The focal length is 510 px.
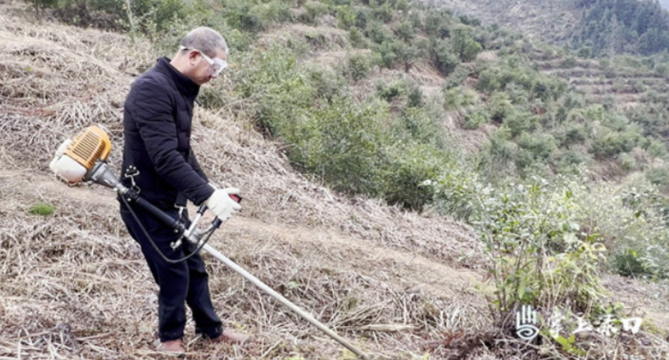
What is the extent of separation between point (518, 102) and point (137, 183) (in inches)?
1335

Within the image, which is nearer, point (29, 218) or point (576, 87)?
point (29, 218)

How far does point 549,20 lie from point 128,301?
255ft

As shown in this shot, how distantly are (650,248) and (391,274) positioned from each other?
2426 mm

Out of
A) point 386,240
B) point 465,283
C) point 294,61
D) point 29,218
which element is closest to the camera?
point 29,218

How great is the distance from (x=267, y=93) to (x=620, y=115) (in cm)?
3936

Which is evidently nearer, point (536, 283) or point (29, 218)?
point (536, 283)

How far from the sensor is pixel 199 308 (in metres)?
2.86

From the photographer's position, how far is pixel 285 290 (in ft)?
13.5

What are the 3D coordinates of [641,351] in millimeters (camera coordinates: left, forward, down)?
(-1886, 3123, 1053)

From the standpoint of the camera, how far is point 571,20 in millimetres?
71000

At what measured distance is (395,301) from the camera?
4180 mm

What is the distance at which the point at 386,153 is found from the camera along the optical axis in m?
9.47

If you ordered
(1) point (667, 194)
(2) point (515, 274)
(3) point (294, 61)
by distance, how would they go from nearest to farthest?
(2) point (515, 274)
(3) point (294, 61)
(1) point (667, 194)

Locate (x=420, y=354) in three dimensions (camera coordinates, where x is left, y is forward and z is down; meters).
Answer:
(-0.57, 3.37, 1.16)

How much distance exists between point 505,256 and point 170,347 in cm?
226

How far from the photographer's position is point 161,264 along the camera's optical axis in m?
2.59

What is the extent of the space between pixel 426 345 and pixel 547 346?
80 cm

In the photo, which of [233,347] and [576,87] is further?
[576,87]

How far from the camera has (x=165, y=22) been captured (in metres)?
13.3

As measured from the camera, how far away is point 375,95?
24297mm

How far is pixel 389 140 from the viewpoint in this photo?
1059 cm

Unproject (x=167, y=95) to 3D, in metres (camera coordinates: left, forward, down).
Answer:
(0.78, 2.39, -0.39)
